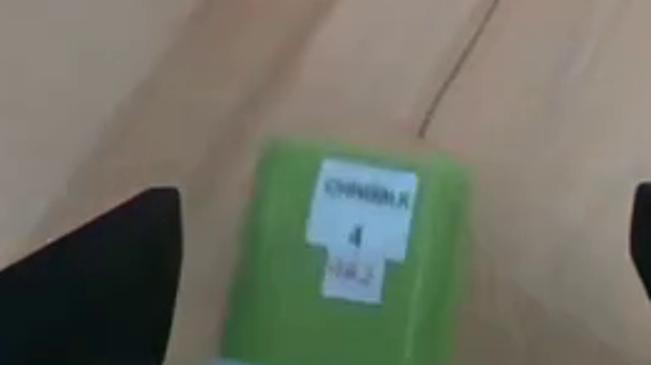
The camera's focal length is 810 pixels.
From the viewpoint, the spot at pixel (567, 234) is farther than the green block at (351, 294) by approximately 3 cm.
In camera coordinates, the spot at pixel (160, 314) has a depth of 10 cm.
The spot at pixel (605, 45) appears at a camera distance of 15 cm.
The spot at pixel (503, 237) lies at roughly 14 cm from the camera.
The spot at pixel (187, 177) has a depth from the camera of 15 cm.
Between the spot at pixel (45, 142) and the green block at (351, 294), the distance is 8 cm.
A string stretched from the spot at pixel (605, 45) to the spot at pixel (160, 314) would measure 10 cm.
